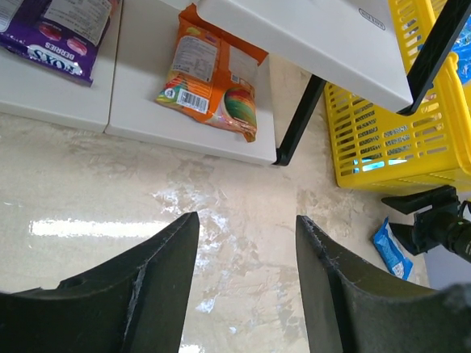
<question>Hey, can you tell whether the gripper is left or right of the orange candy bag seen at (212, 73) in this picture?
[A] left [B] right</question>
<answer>B</answer>
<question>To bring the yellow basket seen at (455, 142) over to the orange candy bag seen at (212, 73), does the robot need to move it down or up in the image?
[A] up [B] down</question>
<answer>A</answer>
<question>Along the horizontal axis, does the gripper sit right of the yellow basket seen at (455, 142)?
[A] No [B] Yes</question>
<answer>A</answer>
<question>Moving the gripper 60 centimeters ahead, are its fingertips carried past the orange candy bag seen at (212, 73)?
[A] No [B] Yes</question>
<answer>B</answer>
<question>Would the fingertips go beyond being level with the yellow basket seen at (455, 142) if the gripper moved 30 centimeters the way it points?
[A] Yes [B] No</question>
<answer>A</answer>
